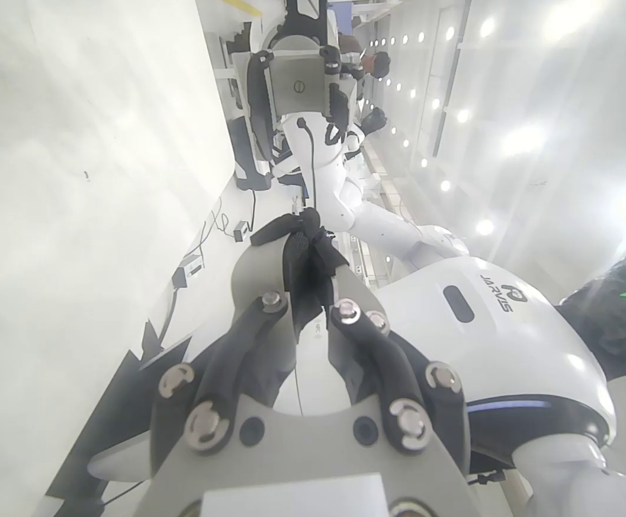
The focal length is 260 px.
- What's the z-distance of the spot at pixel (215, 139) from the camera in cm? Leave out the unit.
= 66.3
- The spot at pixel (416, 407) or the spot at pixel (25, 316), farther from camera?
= spot at pixel (25, 316)
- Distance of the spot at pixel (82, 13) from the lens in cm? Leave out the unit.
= 30.5
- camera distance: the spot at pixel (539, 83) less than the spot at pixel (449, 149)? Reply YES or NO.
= YES
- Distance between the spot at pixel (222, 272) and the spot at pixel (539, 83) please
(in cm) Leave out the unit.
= 519.3
